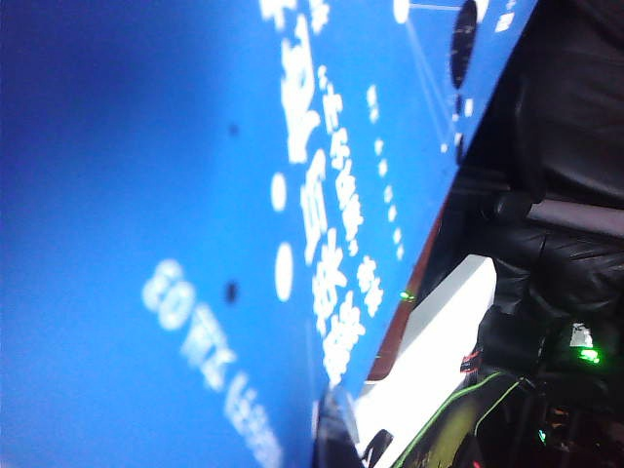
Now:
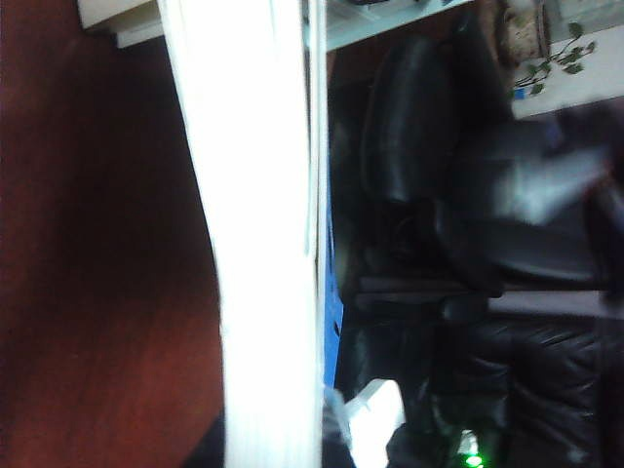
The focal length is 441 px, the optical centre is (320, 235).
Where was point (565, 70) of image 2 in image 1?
out of view
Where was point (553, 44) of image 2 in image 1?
out of view
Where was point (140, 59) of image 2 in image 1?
out of view
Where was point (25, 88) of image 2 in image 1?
out of view
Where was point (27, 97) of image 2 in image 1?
out of view
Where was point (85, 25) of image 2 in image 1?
out of view
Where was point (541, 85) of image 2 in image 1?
out of view
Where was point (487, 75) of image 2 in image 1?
out of view
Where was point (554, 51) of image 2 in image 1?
out of view
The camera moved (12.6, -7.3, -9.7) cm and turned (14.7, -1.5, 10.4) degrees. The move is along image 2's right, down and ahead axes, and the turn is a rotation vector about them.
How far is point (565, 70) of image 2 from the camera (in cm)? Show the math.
Same point in image 1: out of view, so can't triangulate
Depth by eye ≈ 133.8 cm
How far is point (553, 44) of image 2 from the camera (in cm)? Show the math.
Same point in image 1: out of view, so can't triangulate
Depth by eye ≈ 136.2 cm
